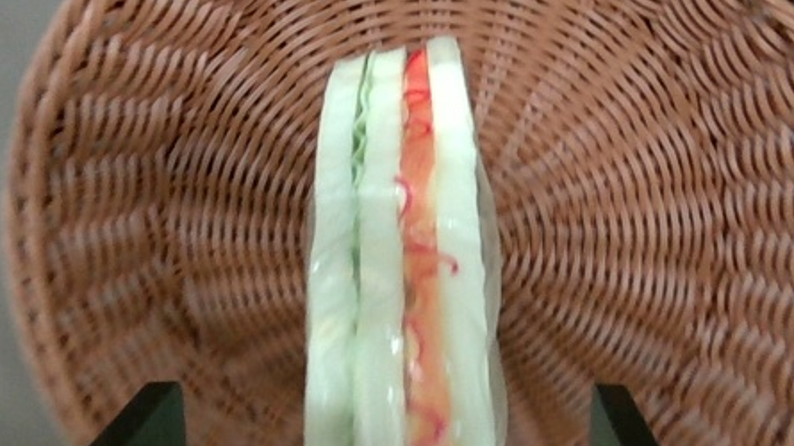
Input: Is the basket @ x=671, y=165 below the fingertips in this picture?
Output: No
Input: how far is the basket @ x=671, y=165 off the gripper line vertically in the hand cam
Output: Up by 3.8 cm
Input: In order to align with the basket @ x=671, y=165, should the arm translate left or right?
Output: Right
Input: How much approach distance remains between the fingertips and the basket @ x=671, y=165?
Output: 11.1 cm
